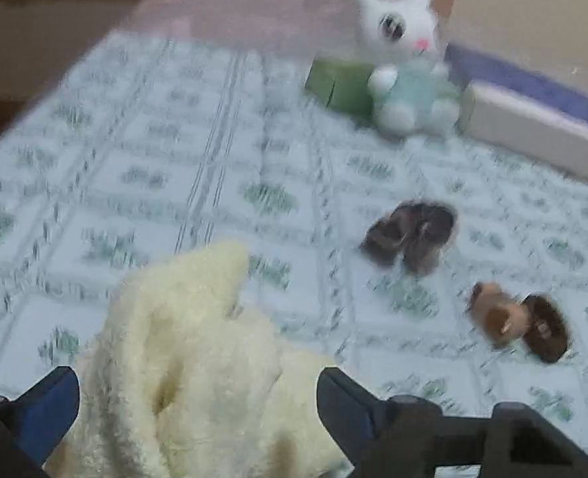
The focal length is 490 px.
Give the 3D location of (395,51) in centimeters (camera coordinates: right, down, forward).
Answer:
(11.6, -20.0, 50.1)

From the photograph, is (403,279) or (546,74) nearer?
(403,279)

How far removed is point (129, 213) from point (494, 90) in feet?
1.643

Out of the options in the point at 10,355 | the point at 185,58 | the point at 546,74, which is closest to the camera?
the point at 10,355

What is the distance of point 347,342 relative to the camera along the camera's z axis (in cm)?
29.2

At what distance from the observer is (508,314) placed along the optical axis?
303 mm

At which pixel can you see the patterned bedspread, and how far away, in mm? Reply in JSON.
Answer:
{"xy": [145, 155], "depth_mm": 406}

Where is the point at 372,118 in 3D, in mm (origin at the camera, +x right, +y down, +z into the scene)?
(96, -142, 571)

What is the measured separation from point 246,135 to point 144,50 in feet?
0.825

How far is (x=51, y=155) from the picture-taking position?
374 millimetres

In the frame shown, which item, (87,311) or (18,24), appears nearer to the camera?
(87,311)

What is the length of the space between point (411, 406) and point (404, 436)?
0.048ft

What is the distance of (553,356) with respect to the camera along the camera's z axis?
0.314 metres

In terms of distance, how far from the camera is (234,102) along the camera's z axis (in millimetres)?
531

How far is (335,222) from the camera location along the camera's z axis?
386 mm

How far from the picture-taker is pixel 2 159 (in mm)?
354

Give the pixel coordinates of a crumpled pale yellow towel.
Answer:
(199,364)

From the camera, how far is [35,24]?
48.82 inches

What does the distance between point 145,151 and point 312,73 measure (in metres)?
0.275
